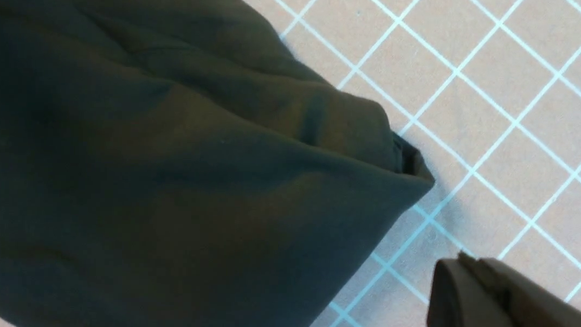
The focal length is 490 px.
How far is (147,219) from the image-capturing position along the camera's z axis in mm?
291

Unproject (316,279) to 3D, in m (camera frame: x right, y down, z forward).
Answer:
(0.016, 0.068, 0.290)

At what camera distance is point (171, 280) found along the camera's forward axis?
286 mm

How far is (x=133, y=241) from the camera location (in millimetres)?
289

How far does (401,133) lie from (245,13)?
0.12 metres

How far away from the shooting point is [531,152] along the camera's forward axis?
0.31 m

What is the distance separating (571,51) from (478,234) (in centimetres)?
13.0

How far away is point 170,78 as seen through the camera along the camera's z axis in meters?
0.30

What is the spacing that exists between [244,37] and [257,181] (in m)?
0.09

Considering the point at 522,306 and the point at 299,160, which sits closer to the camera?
the point at 522,306

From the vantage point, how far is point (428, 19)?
1.037 ft

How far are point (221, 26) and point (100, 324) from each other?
190mm

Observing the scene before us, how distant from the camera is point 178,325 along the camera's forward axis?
284 millimetres

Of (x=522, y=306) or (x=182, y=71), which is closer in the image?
(x=522, y=306)

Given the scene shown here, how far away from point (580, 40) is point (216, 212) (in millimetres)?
252

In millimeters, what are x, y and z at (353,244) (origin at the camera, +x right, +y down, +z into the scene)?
(37, 48, 290)

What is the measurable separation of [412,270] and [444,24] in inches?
6.18

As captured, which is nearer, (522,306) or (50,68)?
(522,306)

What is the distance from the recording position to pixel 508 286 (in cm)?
9.6

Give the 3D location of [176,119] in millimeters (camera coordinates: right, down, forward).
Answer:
(-67, -26, 291)

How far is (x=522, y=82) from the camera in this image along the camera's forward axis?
0.31 meters
